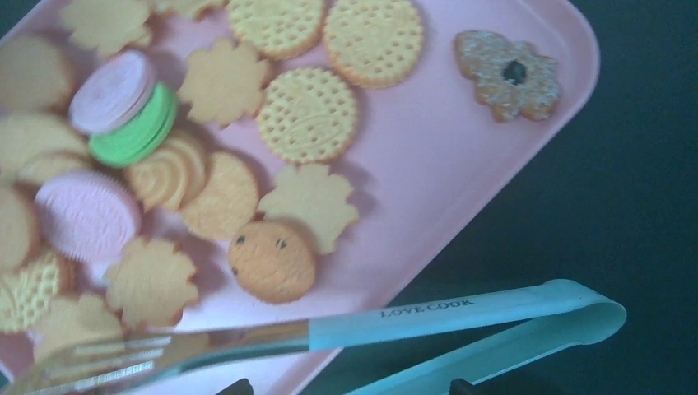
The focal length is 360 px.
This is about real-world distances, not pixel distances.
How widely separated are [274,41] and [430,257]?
0.125 m

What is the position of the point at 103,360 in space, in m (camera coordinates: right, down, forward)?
(-0.095, 0.064, 0.139)

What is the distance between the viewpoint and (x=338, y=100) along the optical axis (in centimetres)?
16.4

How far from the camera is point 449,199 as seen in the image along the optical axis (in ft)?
0.558

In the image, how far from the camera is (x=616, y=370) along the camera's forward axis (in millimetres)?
165

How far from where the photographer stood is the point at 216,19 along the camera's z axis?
0.175 metres

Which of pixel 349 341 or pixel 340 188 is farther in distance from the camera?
pixel 340 188

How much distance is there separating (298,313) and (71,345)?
0.321 feet

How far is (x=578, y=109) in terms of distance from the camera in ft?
0.529

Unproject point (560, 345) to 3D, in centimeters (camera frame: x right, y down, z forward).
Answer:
(9.6, 6.5, 15.6)

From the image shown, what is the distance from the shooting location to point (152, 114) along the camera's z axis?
0.156 metres

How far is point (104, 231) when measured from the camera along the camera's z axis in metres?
0.163

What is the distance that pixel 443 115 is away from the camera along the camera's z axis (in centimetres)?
17.2

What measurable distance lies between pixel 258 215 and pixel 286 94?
58 mm

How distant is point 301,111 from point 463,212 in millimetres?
89

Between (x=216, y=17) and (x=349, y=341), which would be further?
(x=216, y=17)

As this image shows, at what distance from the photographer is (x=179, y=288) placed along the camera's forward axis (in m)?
0.161

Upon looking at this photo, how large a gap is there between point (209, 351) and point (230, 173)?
3.06 inches

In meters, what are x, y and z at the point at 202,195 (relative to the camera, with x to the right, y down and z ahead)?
(-0.068, -0.002, 0.168)

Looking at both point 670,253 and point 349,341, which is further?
point 670,253

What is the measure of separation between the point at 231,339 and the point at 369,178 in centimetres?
9.2
